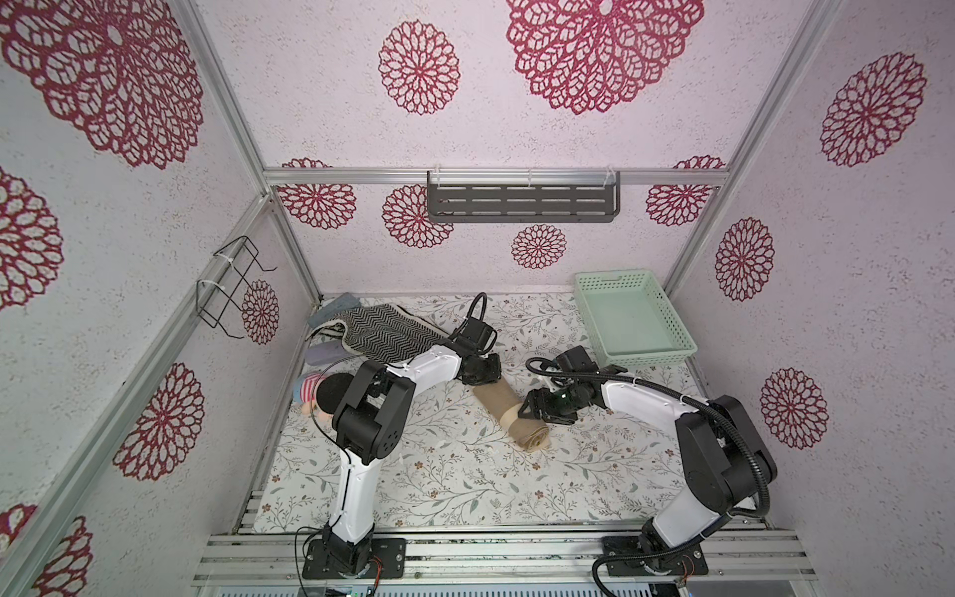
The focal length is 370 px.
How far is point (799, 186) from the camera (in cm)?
77.6
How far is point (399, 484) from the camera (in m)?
0.853
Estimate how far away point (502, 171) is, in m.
0.934
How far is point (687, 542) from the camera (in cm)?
61.0
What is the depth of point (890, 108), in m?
0.605
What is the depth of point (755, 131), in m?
0.854
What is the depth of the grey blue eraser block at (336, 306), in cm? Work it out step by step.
Actual span ≈ 14.6 cm
Opposite edges: (314, 316), (357, 297)
Span in the image = √((357 − 314)² + (316 − 297)²) = 47 px
Distance = focal length × actual span / span in the image = 370 × 14.6 / 47 = 114.9 cm
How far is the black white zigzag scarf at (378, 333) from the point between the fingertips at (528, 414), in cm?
48.0
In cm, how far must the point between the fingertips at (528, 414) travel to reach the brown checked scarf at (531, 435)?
6.9
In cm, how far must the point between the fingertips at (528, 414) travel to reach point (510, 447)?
9.3
